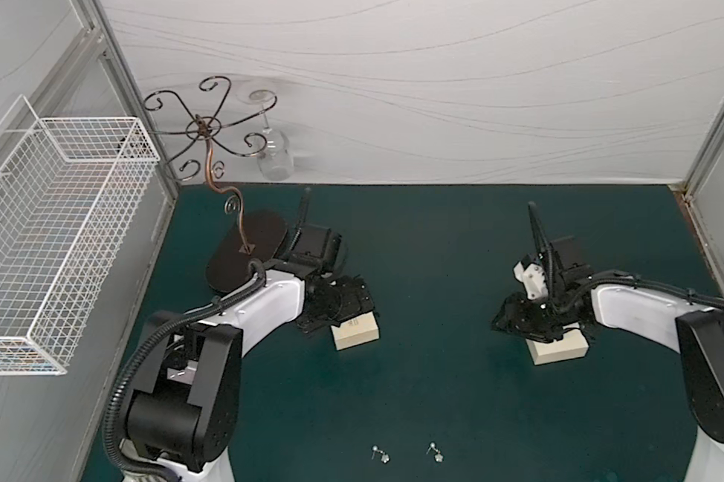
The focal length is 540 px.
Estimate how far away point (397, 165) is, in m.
1.223
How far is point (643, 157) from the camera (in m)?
1.210
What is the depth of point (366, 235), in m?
0.698
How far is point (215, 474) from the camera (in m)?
0.566
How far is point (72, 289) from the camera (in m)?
0.621
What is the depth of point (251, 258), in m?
1.102
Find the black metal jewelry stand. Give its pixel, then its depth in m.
(205, 127), 0.884 m
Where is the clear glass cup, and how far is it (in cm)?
(276, 161), 101.5 cm
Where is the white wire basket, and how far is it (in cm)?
(10, 272), 69.5 cm
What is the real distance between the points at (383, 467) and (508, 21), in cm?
78.5
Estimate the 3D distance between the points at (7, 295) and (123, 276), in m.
0.376
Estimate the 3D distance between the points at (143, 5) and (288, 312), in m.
0.635
